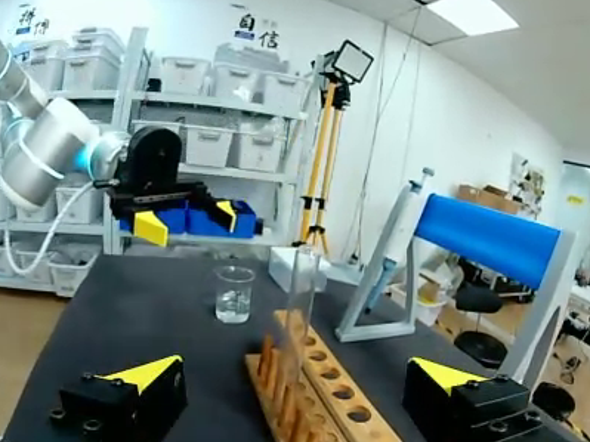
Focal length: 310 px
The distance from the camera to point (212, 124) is 7.0 feet.
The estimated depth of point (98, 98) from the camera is 4.9 feet.
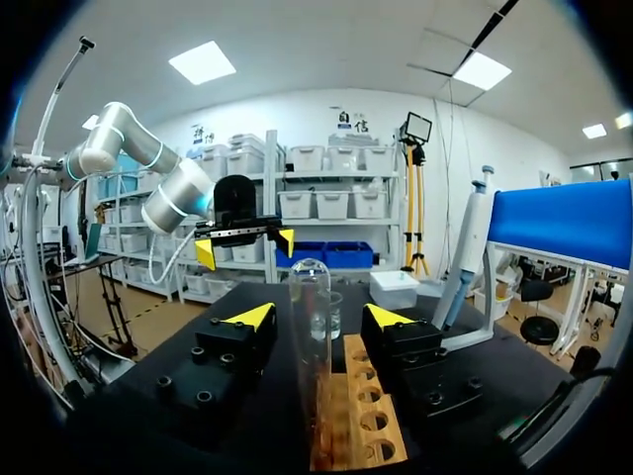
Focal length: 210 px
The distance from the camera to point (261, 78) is 6.3 feet.
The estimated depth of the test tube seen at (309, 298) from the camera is 0.3 feet.
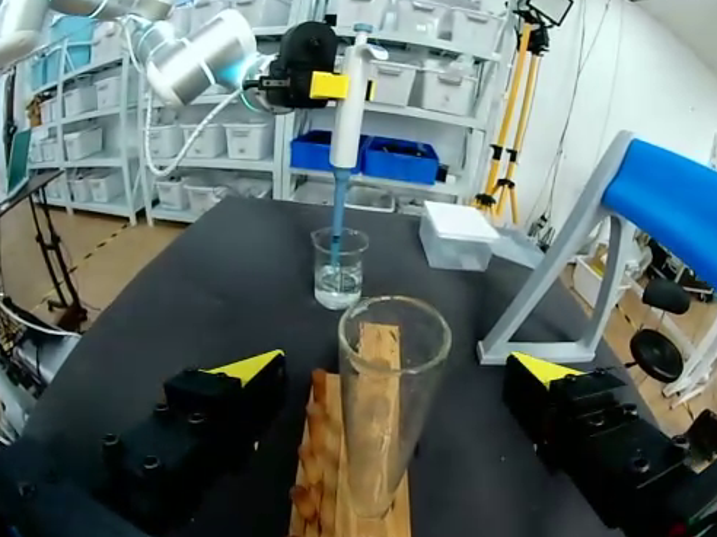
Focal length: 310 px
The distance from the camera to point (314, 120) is 6.8 feet.
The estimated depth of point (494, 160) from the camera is 4.8 feet.
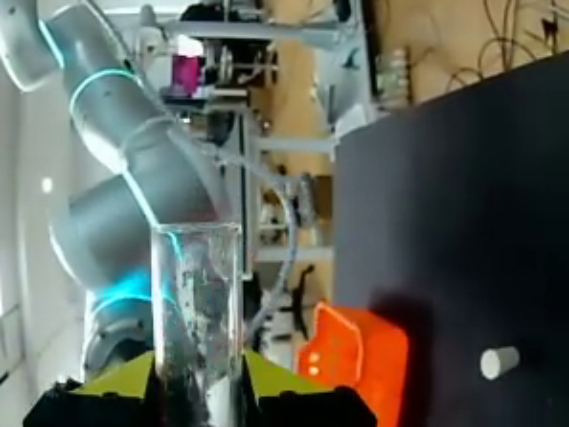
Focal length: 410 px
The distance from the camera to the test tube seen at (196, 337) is 0.3 feet.
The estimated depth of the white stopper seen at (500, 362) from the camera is 0.8 feet.
